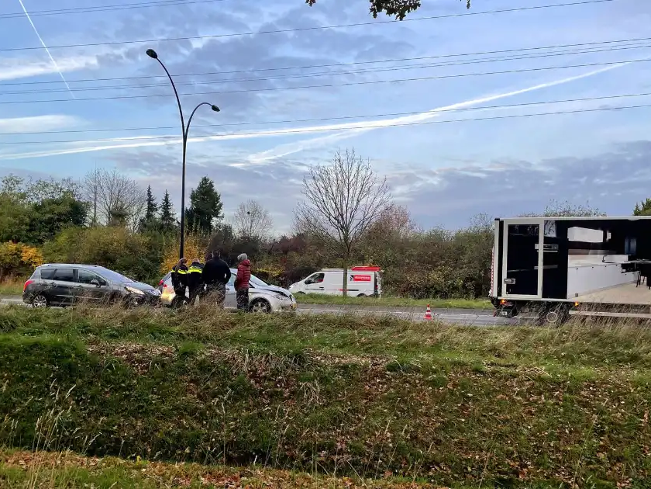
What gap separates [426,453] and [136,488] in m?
3.21

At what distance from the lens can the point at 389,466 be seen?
6.18m

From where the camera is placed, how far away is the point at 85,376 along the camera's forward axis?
7.08 meters

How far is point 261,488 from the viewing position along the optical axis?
5.35 meters

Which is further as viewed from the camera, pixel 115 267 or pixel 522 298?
pixel 115 267

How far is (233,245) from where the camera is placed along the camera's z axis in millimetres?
34750

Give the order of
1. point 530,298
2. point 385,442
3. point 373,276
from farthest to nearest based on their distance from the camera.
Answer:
point 373,276 > point 530,298 > point 385,442

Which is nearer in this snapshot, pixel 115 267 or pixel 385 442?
pixel 385 442

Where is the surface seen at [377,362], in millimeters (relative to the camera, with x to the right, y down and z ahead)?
(714, 1652, 7496)

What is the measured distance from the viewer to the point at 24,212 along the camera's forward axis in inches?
1292

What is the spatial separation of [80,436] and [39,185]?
35.6m

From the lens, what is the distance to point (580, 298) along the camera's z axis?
1328 cm

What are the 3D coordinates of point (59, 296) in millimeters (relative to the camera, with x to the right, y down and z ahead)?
(-7692, 1492, 15125)

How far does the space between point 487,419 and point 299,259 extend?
2661cm

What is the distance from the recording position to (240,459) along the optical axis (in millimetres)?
6361

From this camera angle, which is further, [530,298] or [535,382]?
[530,298]

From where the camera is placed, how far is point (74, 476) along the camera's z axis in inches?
199

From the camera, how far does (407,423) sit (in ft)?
21.4

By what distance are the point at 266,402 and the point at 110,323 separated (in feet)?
12.4

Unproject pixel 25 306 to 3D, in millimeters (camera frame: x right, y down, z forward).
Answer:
(-5814, 1213, 10136)

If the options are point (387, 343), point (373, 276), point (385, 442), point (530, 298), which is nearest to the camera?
point (385, 442)

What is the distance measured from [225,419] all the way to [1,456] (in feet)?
8.26

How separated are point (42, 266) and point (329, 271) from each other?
15.9 m
